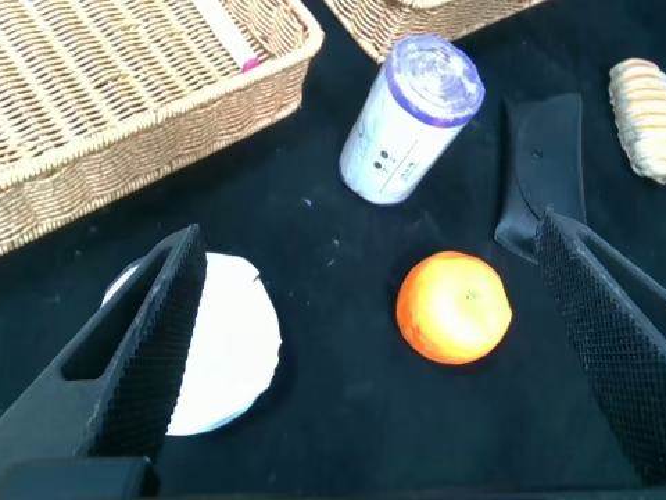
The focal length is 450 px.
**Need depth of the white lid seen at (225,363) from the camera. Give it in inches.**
About 9.8 inches.

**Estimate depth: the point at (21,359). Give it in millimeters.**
The point at (21,359) sits about 249 millimeters away.

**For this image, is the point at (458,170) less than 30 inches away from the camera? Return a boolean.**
True

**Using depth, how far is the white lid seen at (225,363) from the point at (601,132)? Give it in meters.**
roughly 0.443 meters

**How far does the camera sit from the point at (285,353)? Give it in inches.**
The point at (285,353) sits about 11.4 inches away.

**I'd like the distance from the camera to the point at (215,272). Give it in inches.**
Depth: 10.4 inches.

